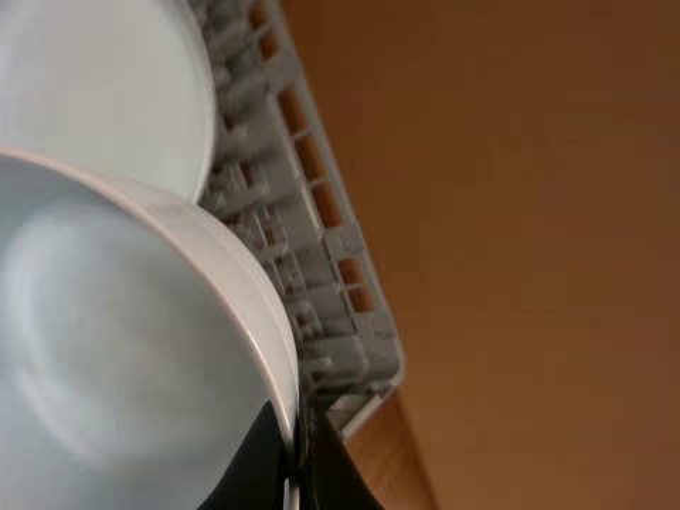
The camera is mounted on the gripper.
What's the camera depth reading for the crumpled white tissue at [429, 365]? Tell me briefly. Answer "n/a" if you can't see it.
n/a

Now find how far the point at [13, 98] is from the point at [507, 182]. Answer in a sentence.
The straight-line distance between the point at [507, 182] and the point at [13, 98] is 0.455 meters.

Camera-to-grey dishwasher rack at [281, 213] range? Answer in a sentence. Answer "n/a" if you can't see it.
Seen from the camera, the grey dishwasher rack at [281, 213] lies at a depth of 0.499 meters.

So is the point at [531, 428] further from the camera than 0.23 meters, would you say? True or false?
True.

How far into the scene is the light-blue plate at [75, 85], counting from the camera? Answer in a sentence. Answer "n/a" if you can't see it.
Relative to the camera, the light-blue plate at [75, 85] sits at a depth of 0.238 meters.

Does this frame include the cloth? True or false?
False.

